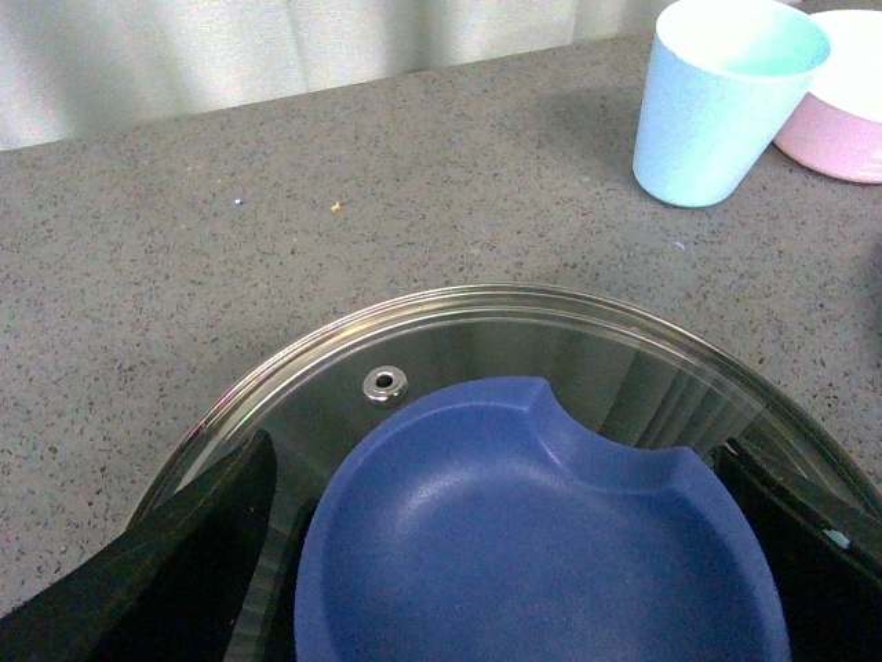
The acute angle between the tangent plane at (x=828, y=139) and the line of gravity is 13 degrees.
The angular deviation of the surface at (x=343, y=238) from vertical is 90 degrees.
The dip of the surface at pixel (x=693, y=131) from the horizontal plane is 81 degrees.
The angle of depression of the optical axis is 53 degrees.
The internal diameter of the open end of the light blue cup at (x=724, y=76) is 71 millimeters.
